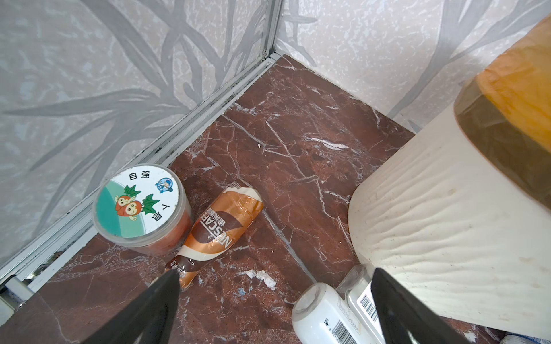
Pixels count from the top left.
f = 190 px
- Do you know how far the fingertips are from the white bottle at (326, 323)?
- 16.3cm
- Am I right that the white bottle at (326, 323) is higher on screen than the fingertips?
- no
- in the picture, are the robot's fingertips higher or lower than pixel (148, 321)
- higher
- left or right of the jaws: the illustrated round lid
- left
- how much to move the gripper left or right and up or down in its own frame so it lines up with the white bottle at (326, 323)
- 5.7cm right, 14.2cm down
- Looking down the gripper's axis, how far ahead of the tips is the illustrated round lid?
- 10.4cm
